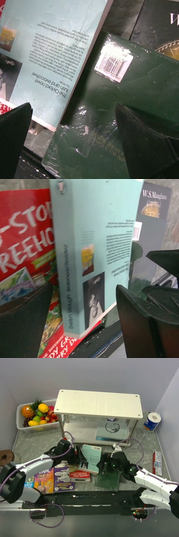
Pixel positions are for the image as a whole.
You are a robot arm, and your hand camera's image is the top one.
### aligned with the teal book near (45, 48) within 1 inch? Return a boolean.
false

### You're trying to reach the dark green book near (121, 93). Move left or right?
right

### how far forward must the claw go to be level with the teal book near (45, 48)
2.8 inches

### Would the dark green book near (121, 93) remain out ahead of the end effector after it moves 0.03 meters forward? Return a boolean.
false

